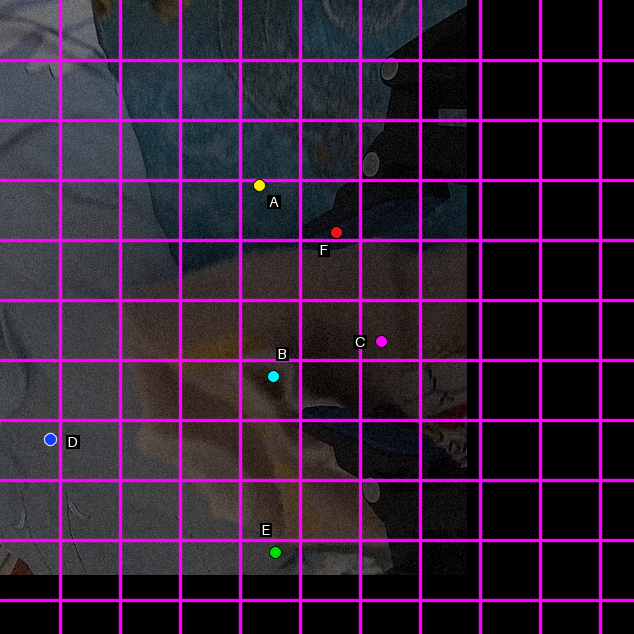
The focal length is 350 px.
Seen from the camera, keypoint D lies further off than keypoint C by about 25.1 cm.
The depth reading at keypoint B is 15.9 cm.
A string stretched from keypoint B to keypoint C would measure 6.1 cm.
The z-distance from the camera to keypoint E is 35.7 cm.
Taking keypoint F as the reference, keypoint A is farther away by 7.9 cm.
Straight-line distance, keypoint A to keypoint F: 8.9 cm.
